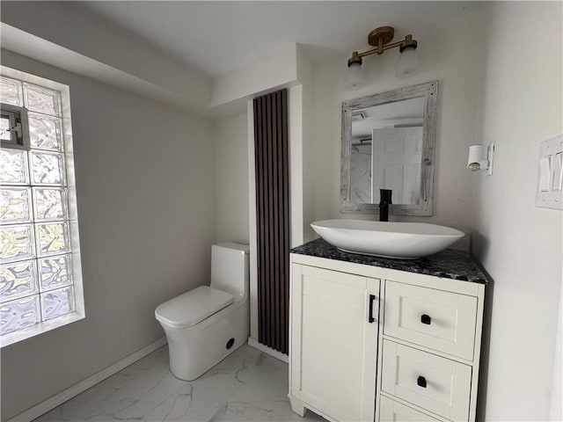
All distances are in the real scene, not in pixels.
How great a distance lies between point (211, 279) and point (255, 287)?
501mm

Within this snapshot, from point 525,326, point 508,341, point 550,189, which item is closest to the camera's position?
point 550,189

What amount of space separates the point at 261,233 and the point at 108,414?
1364 millimetres

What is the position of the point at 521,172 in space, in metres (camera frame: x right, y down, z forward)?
(0.65, -0.10, 0.63)

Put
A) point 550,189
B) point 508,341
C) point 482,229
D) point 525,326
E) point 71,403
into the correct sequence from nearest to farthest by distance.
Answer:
point 550,189 → point 525,326 → point 508,341 → point 482,229 → point 71,403

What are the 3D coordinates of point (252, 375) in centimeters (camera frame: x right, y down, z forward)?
(-20, 114, 160)

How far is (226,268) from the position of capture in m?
2.00

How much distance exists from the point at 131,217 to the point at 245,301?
1091 mm

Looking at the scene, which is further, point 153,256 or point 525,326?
point 153,256

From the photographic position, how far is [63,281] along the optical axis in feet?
4.85

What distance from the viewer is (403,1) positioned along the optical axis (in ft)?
3.76

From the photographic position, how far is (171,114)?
6.23 feet

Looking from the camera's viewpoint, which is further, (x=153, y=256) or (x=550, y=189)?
(x=153, y=256)

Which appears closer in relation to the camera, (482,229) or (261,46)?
(482,229)

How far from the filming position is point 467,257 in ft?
3.71

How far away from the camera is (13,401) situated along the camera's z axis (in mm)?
1220

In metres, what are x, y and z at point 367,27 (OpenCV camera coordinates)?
(0.48, -1.03, 1.31)

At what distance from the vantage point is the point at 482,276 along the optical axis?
85 cm

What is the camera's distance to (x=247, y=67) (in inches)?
65.7

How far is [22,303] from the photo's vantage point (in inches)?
52.1

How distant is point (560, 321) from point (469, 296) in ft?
1.65

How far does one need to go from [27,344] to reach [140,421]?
744 millimetres

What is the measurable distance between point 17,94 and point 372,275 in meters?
2.09
